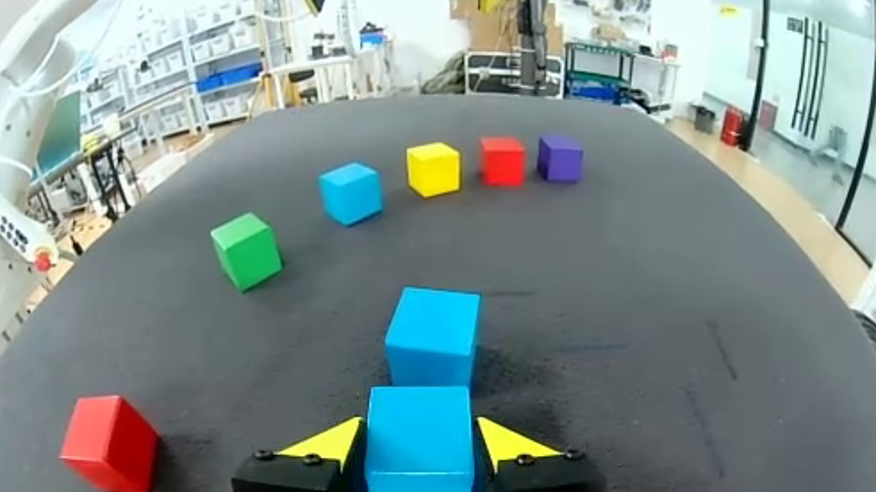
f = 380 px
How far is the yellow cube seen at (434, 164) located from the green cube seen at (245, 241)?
14.4 centimetres
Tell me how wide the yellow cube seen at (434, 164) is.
3.9 centimetres
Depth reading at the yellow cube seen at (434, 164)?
26.3 centimetres
